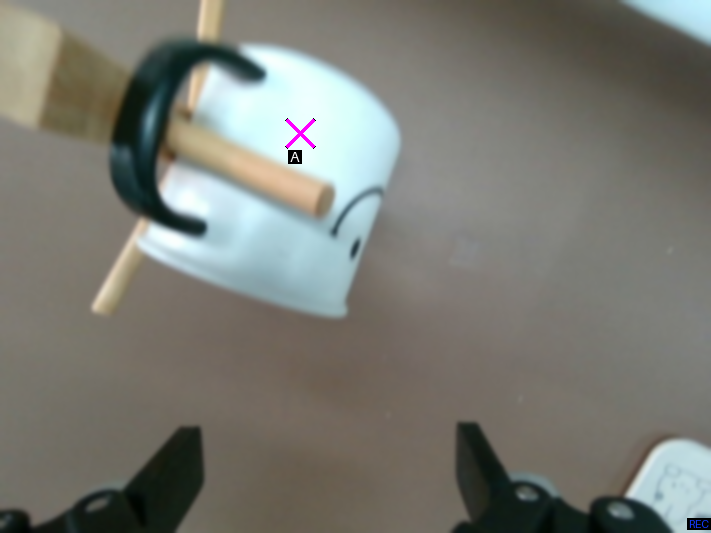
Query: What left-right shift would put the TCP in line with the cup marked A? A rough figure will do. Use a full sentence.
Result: Centering the tool tip on the cup marked A calls for a sideways translation of 1 centimeter to the left.
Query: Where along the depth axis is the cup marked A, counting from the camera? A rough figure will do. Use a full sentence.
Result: The cup marked A has a depth from the camera of 15 centimeters.
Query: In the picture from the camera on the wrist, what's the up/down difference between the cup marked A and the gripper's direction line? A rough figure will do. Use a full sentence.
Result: The gripper's vertical error to the cup marked A, expressed in its own frame, is 11 centimeters up.
